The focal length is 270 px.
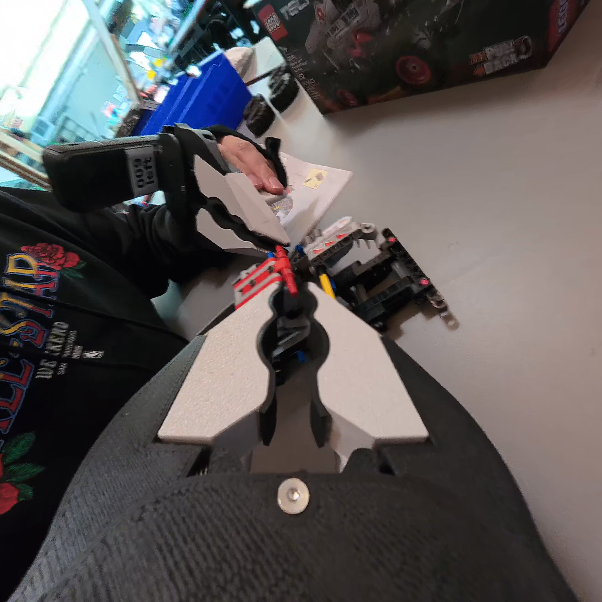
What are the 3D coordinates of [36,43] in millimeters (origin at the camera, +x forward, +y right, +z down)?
(4163, -4098, -3983)

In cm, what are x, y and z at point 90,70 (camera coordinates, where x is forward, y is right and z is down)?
(446.2, -350.0, -380.3)

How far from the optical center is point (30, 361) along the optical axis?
21.6 centimetres

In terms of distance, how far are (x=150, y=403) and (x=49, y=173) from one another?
0.21 m

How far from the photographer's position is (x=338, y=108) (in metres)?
0.37

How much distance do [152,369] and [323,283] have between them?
0.23 meters

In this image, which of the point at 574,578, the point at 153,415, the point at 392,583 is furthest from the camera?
the point at 574,578

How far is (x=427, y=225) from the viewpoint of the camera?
220 millimetres

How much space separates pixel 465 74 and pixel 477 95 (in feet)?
0.07

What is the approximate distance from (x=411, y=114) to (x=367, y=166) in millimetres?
62

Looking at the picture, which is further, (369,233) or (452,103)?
(452,103)

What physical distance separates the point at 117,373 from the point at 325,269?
0.23 metres

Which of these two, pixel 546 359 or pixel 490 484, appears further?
pixel 546 359

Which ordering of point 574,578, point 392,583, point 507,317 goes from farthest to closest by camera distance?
1. point 507,317
2. point 574,578
3. point 392,583

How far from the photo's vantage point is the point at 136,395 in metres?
0.07

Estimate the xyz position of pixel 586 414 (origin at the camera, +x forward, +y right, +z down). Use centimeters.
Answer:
(12.8, 13.2, 5.3)

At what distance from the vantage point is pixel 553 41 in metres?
0.20

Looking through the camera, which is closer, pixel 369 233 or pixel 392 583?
pixel 392 583

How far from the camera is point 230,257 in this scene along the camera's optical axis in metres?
0.41

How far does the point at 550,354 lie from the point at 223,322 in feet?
0.55

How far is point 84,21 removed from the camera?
13.754 feet

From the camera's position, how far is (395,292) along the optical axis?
185mm

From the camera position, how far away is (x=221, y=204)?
22.9 cm
